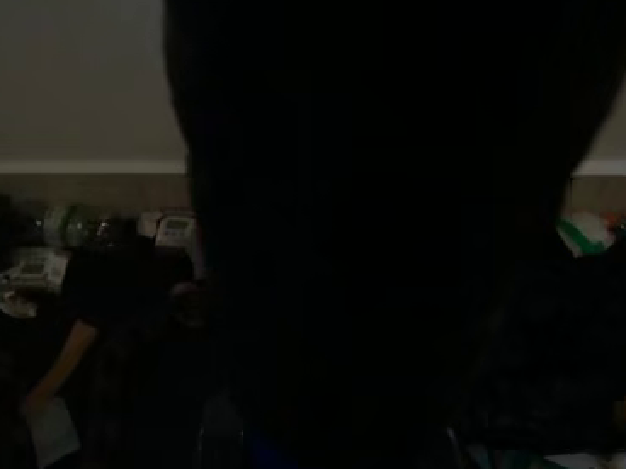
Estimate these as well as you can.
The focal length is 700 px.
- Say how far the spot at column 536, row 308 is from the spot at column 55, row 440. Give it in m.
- About 0.526 meters, straight-line.
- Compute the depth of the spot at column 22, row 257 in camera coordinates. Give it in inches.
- Maybe 33.6 inches.
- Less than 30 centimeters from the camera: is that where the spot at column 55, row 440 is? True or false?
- False
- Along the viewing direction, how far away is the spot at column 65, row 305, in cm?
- 82.7 centimeters, roughly.
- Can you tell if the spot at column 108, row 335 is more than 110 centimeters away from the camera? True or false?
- False
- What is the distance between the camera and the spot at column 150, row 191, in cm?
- The camera is 87.2 centimeters from the spot at column 150, row 191.
